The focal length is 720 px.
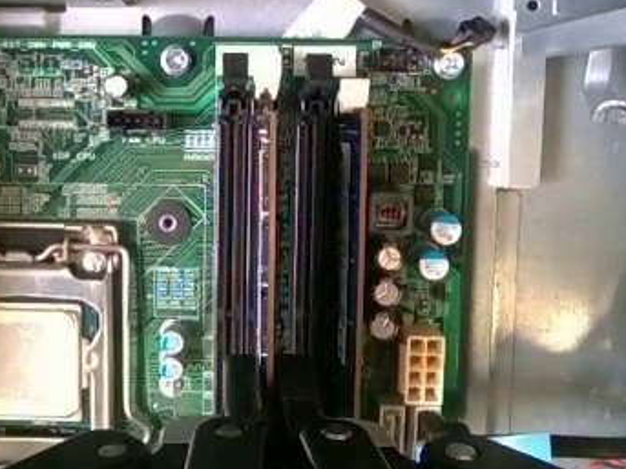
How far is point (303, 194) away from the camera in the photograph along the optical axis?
16.3 centimetres

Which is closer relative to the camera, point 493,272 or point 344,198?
point 344,198

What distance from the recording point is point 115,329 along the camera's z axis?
0.633 ft

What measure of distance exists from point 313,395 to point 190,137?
0.267ft

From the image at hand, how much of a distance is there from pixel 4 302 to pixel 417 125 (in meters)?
0.120

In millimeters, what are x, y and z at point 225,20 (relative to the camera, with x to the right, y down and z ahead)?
(-24, -59, 194)

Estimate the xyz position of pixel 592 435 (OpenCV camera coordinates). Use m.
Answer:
(0.083, 0.060, 0.238)

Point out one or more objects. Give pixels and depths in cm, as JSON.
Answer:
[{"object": "silver processor socket", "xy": [30, 353], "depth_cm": 18.9}, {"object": "white connector", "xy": [424, 367], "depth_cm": 19.6}]

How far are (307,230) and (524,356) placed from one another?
99 millimetres

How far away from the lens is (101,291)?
19.0 centimetres

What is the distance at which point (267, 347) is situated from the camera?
166 mm

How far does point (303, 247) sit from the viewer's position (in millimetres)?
166

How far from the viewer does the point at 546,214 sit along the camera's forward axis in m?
0.224

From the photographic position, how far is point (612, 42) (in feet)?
0.503

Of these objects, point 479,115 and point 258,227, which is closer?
point 258,227

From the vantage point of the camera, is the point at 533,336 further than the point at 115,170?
Yes

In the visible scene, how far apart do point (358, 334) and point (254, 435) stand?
0.063m

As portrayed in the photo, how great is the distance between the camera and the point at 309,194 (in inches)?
6.43
